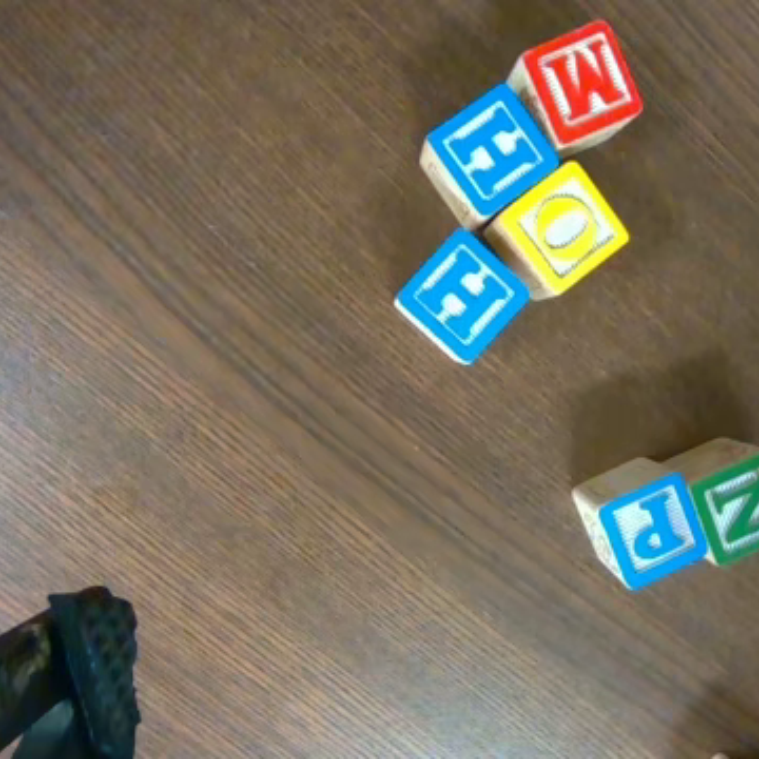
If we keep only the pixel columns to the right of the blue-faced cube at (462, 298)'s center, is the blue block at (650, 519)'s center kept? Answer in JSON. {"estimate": "yes"}
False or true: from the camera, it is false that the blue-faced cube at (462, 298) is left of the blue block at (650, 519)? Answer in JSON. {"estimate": "false"}
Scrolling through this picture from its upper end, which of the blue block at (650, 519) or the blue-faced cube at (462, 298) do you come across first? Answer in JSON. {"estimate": "the blue-faced cube"}
